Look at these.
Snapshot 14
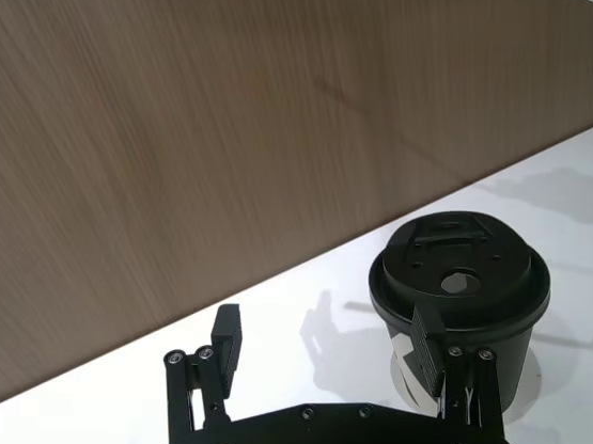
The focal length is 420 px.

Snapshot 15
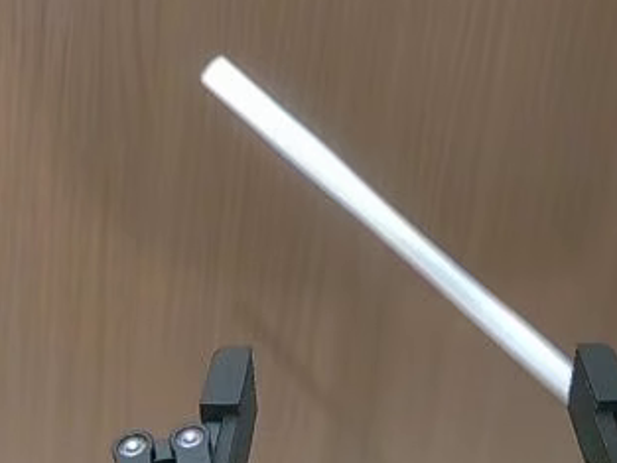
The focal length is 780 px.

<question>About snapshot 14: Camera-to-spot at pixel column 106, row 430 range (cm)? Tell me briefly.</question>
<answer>Maybe 30.9 cm.</answer>
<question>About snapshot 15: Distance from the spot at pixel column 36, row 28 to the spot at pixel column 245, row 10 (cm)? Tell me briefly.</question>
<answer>~9.0 cm</answer>
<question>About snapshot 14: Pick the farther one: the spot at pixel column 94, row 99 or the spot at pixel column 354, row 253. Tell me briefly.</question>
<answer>The spot at pixel column 354, row 253 sits farther back.</answer>
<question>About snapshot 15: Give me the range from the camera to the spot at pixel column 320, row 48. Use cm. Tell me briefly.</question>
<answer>Approximately 38.0 cm.</answer>
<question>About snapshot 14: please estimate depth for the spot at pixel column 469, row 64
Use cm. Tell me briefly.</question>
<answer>40.5 cm or so.</answer>
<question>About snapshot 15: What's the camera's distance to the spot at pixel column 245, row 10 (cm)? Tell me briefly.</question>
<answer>Somewhere near 35.7 cm.</answer>
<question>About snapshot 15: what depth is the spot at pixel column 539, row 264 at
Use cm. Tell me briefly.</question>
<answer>Estimated at 49.9 cm.</answer>
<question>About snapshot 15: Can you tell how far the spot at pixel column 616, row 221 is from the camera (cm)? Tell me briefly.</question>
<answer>Depth: 53.0 cm.</answer>
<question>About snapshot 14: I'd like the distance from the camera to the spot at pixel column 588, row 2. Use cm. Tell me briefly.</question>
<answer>Close to 43.6 cm.</answer>
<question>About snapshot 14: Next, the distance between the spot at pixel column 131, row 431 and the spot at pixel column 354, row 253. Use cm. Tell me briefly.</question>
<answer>Best guess: 24.5 cm.</answer>
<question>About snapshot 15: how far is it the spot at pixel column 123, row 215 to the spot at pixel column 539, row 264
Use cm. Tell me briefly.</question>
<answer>roughly 27.6 cm</answer>
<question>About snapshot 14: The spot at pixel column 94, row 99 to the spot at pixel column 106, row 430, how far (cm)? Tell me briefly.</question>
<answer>approx 23.8 cm</answer>
